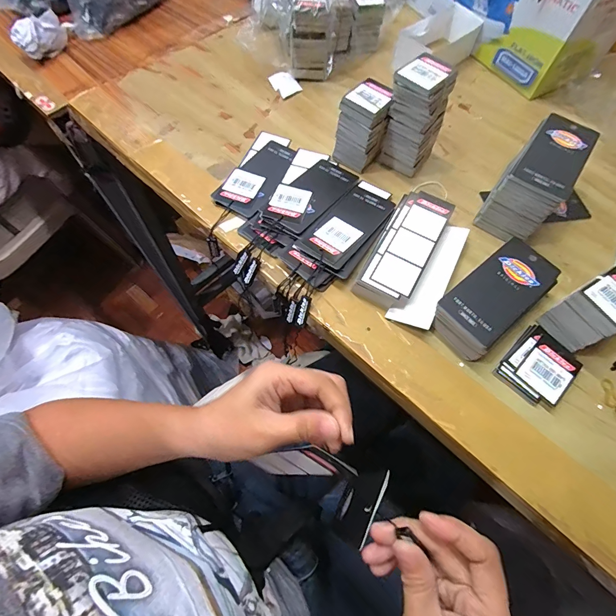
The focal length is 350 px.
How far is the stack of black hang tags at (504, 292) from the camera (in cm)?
30.1
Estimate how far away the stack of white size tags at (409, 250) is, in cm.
32.7
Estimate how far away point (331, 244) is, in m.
0.328
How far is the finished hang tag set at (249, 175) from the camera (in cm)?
36.9
